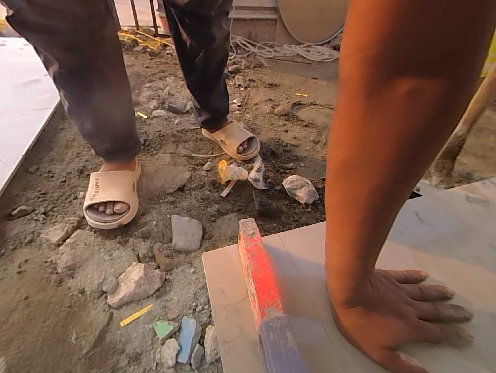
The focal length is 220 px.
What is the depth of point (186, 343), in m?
0.355
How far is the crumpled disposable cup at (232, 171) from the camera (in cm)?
66.1
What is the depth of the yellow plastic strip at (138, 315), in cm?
39.4
